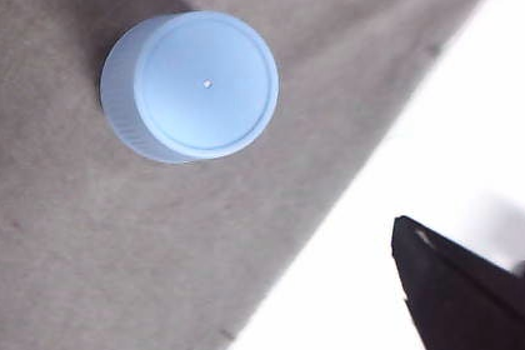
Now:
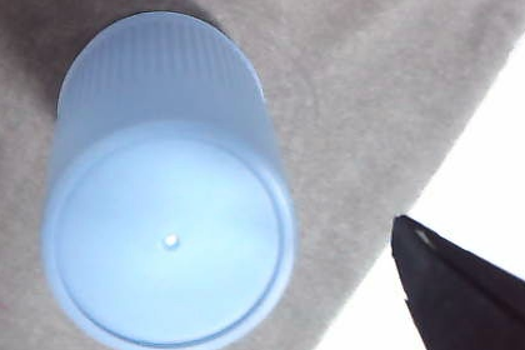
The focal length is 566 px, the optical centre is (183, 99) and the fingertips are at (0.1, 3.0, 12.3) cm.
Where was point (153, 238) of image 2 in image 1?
[198, 79]
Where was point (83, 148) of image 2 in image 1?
[162, 23]
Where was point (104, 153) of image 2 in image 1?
[175, 26]
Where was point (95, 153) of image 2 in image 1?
[170, 25]
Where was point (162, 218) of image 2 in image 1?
[204, 67]
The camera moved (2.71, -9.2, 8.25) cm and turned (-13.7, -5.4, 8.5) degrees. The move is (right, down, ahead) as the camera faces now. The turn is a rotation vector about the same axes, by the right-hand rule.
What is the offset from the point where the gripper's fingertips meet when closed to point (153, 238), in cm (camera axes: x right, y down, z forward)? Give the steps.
Match in image 1: (198, 79)
Lens distortion: small
Corrected for the turn = (198, 79) rotated by (13.7, 5.4, -8.5) degrees = (240, -67)
Shift in y = -67 - 238 = -305 px
Pixels from centre = -67 - 99 = -166 px
Depth = (focal length × move down - pixels from centre × move ahead) / shift = (566 × (-9.2) - (-166) × 8.25) / (-305) = (-5207.2 - (-1369.5)) / (-305) = -3837.7 / (-305) = 12.6 cm
Right of the camera = (x - centre x) × depth / focal length = (153 - 183) × 12.6 / 566 = -0.7 cm
Down from the camera = (y - centre y) × depth / focal length = (238 - 99) × 12.6 / 566 = 3.1 cm
Offset = (right, down, depth) - fingertips = (-0.7, 3.1, 12.6) - (0.1, 3.0, 12.3) = (-0.8, 0.1, 0.3) cm
Between the fingers? yes
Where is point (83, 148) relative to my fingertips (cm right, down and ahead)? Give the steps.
Match in image 1: (162, 23)
Lens distortion: small
Corrected for the turn = (162, 23) rotated by (13.7, 5.4, -8.5) degrees = (194, -122)
Shift in y = -122 - 148 = -270 px
Pixels from centre = -122 - 99 = -221 px
Depth = (focal length × move down - pixels from centre × move ahead) / shift = (566 × (-9.2) - (-221) × 8.25) / (-270) = (-5207.2 - (-1823.25)) / (-270) = -3383.95 / (-270) = 12.5 cm
Right of the camera = (x - centre x) × depth / focal length = (83 - 183) × 12.5 / 566 = -2.2 cm
Down from the camera = (y - centre y) × depth / focal length = (148 - 99) × 12.5 / 566 = 1.1 cm
Offset = (right, down, depth) - fingertips = (-2.2, 1.1, 12.5) - (0.1, 3.0, 12.3) = (-2.3, -1.9, 0.2) cm
Between the fingers? maybe
